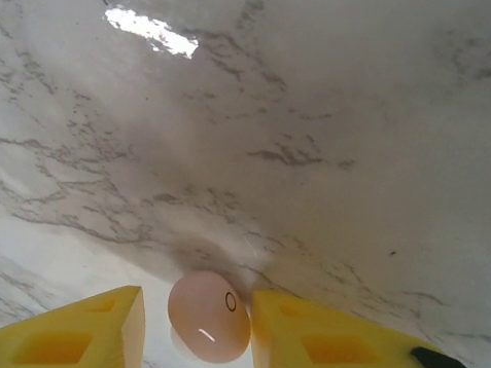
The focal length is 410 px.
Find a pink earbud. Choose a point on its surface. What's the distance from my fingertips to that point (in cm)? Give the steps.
Where the fingertips would meet: pixel (197, 305), depth ~ 9.3 cm
Pink earbud: pixel (209, 317), depth ~ 8.5 cm
Forward = object depth - fingertip depth = 8.5 - 9.3 = -0.8 cm
Right of the fingertips ~ 0.3 cm
Down from the fingertips ~ -0.1 cm
Total distance = sqrt(forward**2 + right**2 + down**2) = sqrt((-0.8)**2 + 0.3**2 + (-0.1)**2) = 0.9 cm
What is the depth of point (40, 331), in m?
0.070
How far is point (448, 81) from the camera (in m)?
0.055
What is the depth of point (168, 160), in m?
0.079
